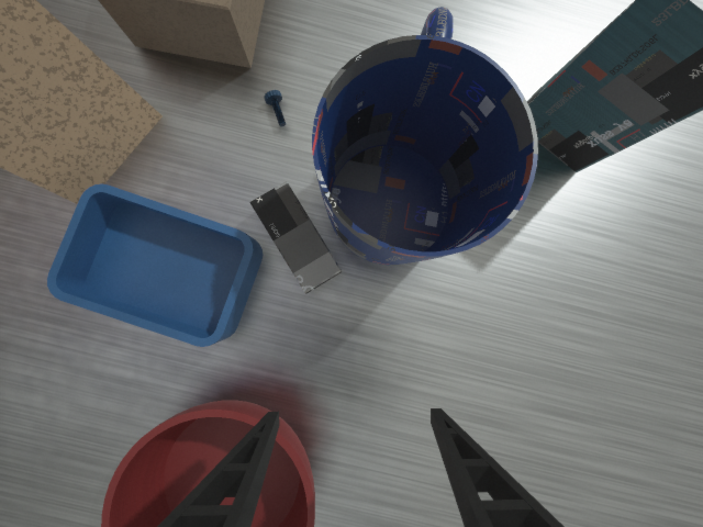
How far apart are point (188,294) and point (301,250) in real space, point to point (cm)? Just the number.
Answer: 6.5
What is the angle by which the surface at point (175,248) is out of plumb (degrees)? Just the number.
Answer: 90
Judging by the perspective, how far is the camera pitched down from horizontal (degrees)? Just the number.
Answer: 85
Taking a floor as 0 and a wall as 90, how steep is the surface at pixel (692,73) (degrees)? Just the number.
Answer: 90
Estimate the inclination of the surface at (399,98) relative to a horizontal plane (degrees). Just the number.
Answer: 87
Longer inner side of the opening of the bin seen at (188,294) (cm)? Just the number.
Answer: 7.7
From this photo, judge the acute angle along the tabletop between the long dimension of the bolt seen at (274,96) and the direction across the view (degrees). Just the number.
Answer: 70
